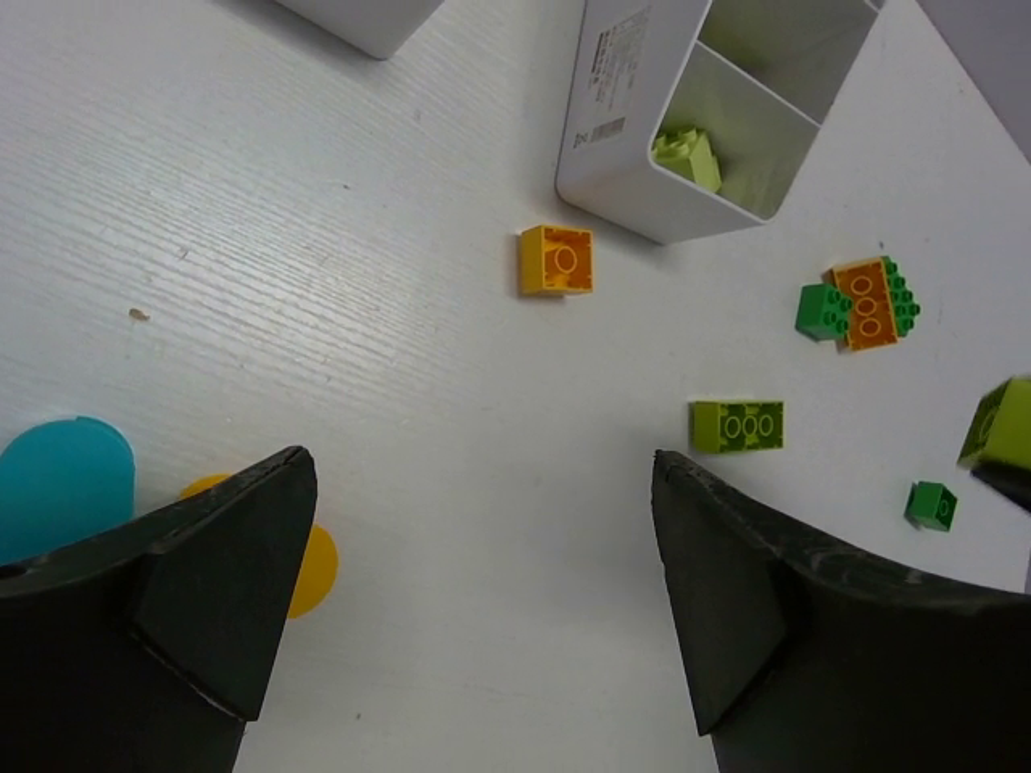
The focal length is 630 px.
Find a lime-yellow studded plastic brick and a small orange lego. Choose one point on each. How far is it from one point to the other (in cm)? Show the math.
Lime-yellow studded plastic brick: at (725, 427), depth ~ 38.0 cm
Small orange lego: at (556, 256), depth ~ 31.5 cm
Difference across the image ~ 13.9 cm
Depth difference = 38.0 - 31.5 = 6.5 cm
Total distance = sqrt(difference across the image**2 + depth difference**2) = sqrt(13.9**2 + 6.5**2) = 15.3 cm
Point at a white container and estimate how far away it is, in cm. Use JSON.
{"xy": [782, 73], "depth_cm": 33.7}
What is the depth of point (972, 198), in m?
0.59
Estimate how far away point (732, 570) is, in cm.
9.5
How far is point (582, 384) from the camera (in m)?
0.35
